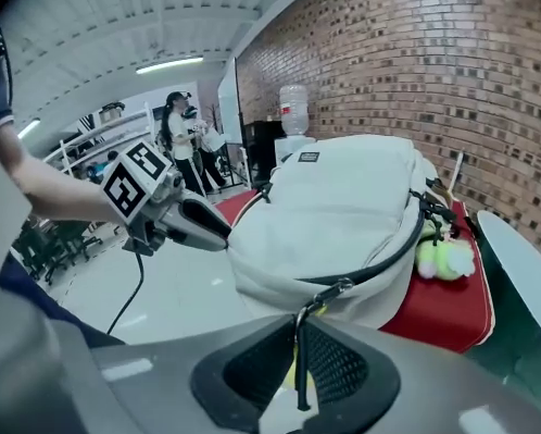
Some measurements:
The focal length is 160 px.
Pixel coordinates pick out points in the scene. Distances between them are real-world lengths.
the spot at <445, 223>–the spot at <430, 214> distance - 2.8 centimetres.
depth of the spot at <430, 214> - 16.6 centimetres.
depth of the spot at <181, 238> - 23.5 centimetres.
